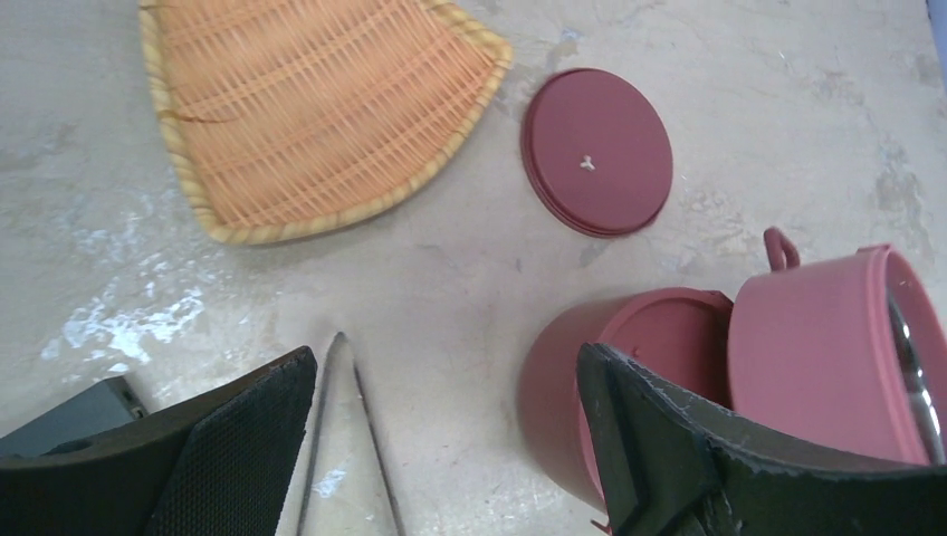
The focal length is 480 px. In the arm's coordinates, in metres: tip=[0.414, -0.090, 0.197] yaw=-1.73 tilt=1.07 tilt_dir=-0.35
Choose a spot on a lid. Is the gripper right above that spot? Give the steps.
Lid: at (593, 139)
Spot straight below the gripper: (377, 358)
Gap right in the image ≈ 0.163 m
Gap up in the image ≈ 0.176 m
Image right, in the arm's axes = (cos(yaw), sin(yaw)) = (cos(-1.73), sin(-1.73)) = (-0.159, -0.987)
Image up, in the arm's axes = (-sin(yaw), cos(yaw)) = (0.987, -0.159)
Move = gap right * image right + gap up * image up = 0.163 * (-0.159, -0.987) + 0.176 * (0.987, -0.159) = (0.148, -0.189) m
Target = tip + move = (0.414, -0.090) + (0.148, -0.189) = (0.562, -0.279) m
Distance to move = sqrt(0.148^2 + (-0.189)^2) = 0.240 m
Lined up (within 0.02 m)? 0.240 >= 0.02, so no
